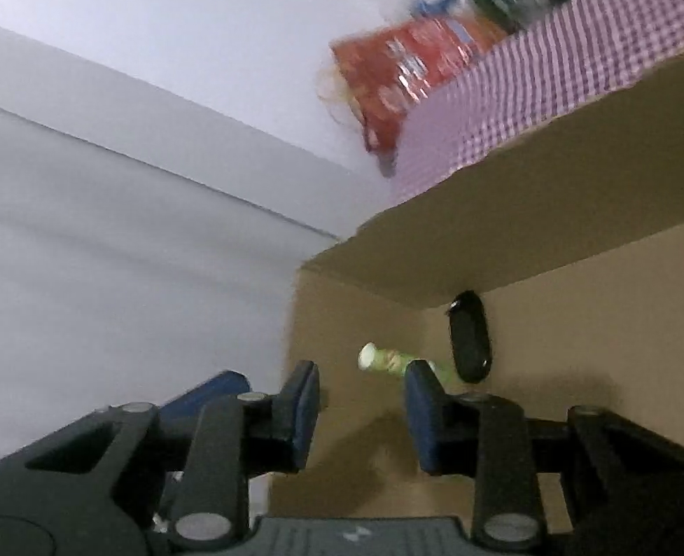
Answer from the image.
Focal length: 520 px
- Checking: how far is the surface at (62, 401) from my camera right now?
- 40.3 inches
- Could you estimate how far the surface at (158, 428) is from the camera?
- 3.4 inches
- how far is it the surface at (158, 428) to the surface at (62, 401)
- 44.4 inches
- 80 inches: is the surface at (66, 197) farther than that from the camera? Answer yes or no.
- No
- Quick one: depth of the surface at (71, 132)?
- 44.2 inches
- Depth of the surface at (566, 244) from the viewer?
- 10.6 inches
